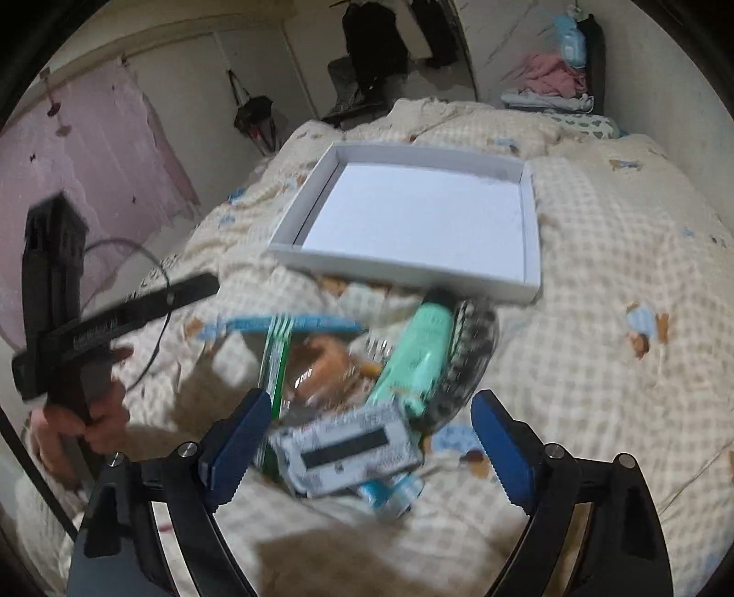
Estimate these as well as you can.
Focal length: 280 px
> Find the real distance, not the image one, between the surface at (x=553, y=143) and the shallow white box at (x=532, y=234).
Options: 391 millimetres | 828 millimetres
391 millimetres
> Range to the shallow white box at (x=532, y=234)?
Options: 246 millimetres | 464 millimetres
246 millimetres
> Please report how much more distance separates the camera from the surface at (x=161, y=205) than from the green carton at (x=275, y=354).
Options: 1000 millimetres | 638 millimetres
1000 millimetres
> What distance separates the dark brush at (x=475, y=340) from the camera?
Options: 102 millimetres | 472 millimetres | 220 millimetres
220 millimetres
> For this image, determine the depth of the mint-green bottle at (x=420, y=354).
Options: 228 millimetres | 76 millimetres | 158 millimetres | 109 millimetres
228 millimetres
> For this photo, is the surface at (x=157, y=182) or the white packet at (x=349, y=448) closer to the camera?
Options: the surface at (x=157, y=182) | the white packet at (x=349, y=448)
the white packet at (x=349, y=448)
